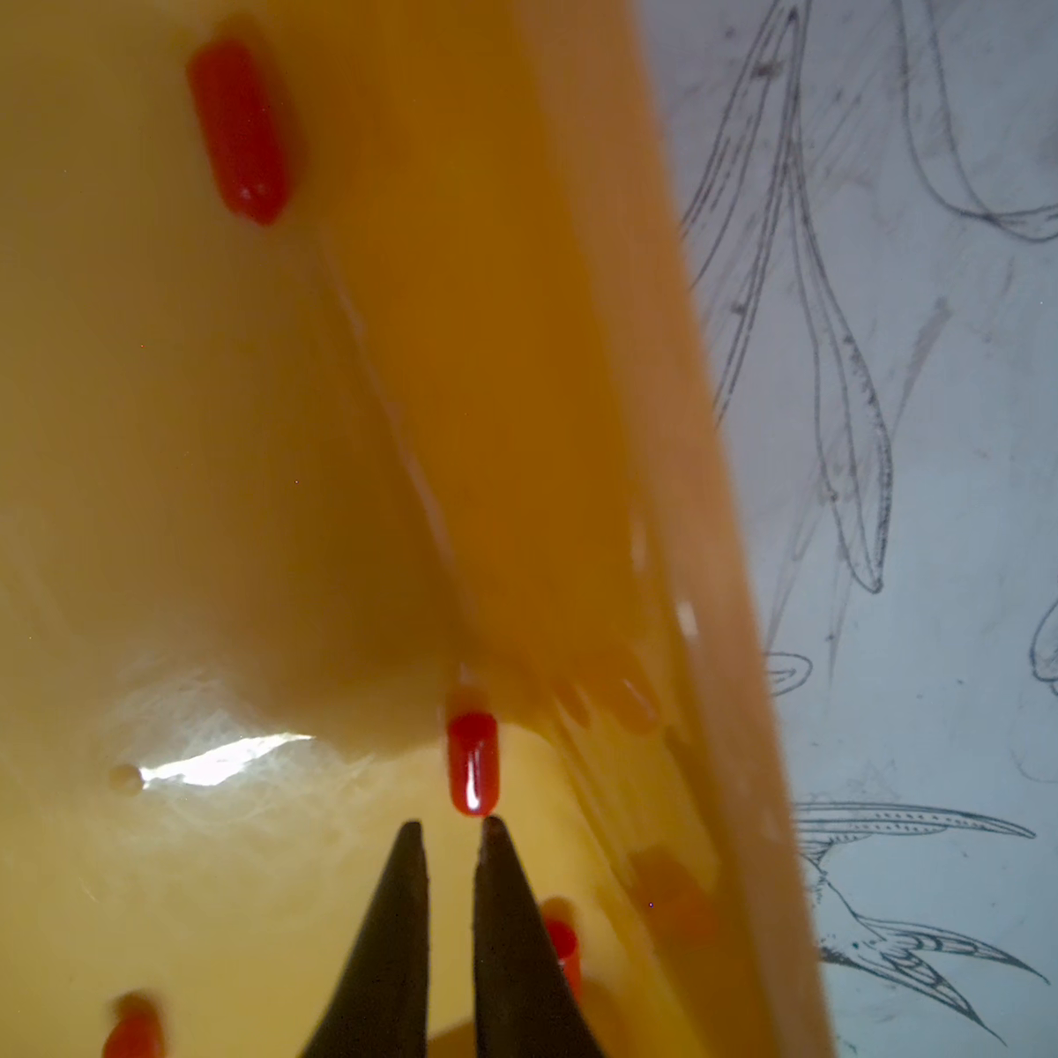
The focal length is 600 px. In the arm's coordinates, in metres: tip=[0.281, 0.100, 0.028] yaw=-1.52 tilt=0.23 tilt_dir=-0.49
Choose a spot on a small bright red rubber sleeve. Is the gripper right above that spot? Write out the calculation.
Small bright red rubber sleeve: at (472, 765)
Where the gripper would land: (441, 782)
Offset right in the image ≈ 0.006 m
Offset up in the image ≈ 0.004 m
Image right, in the arm's axes = (cos(yaw), sin(yaw)) = (cos(-1.52), sin(-1.52)) = (0.051, -0.999)
Image up, in the arm's axes = (-sin(yaw), cos(yaw)) = (0.999, 0.051)
Move = offset right × image right + offset up × image up = 0.006 × (0.051, -0.999) + 0.004 × (0.999, 0.051) = (0.004, -0.006) m
Goal = tip + move = (0.281, 0.100) + (0.004, -0.006) = (0.285, 0.094) m
Distance to move = √(0.004² + (-0.006)²) = 0.007 m
Lined up (within 0.02 m)? 0.007 < 0.02, so yes
